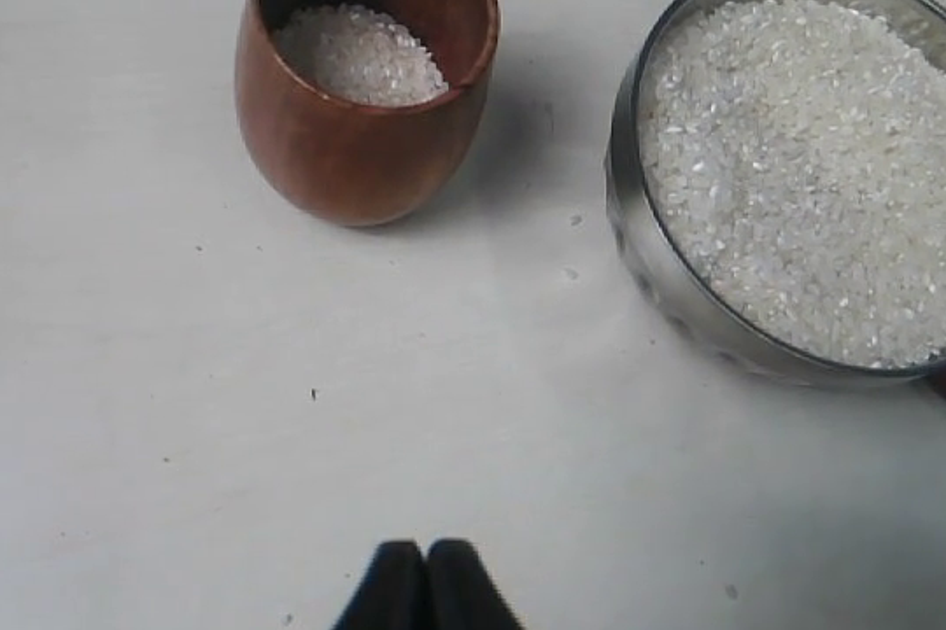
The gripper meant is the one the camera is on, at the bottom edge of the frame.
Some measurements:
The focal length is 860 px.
* **the bowl located at <649, 251> target offset from fingertips (m; use signs: + is left and up and forward):** [-0.07, 0.02, 0.15]
* **delta to the little rice located at <367, 49> (gripper frame) (m; positive means left and up and forward):** [0.02, 0.07, 0.20]
* **horizontal and vertical gripper correction for the cup located at <356, 144> (m; use signs: + is left and up):** [0.02, 0.05]
